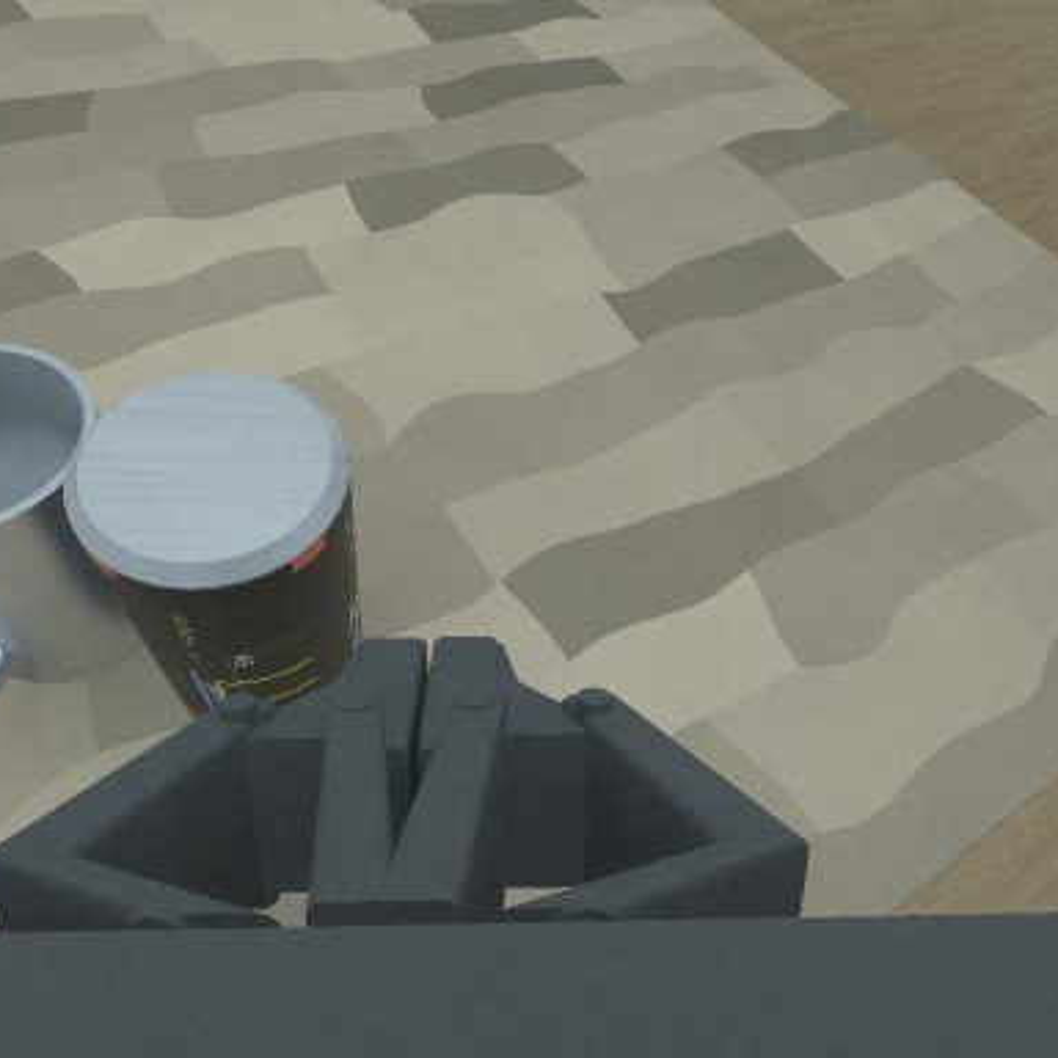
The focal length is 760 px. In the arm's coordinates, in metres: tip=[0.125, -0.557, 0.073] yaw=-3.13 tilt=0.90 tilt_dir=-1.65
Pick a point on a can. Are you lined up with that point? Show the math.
Can: pixel (224, 533)
Where the gripper would land, going straight down: (411, 872)
Gap right in the picture ≈ -0.046 m
Gap up in the picture ≈ 0.051 m
Picture right, in the arm's axes = (cos(yaw), sin(yaw)) = (cos(-3.13), sin(-3.13)) = (-1.000, -0.012)
Picture up, in the arm's axes = (-sin(yaw), cos(yaw)) = (0.012, -1.000)
Move = gap right × picture right + gap up × picture up = -0.046 × (-1.000, -0.012) + 0.051 × (0.012, -1.000) = (0.047, -0.050) m
Goal = tip + move = (0.125, -0.557) + (0.047, -0.050) = (0.172, -0.607) m
Distance to move = √(0.047² + (-0.050)²) = 0.069 m
Lined up (within 0.02 m)? 0.069 ≥ 0.02, so no
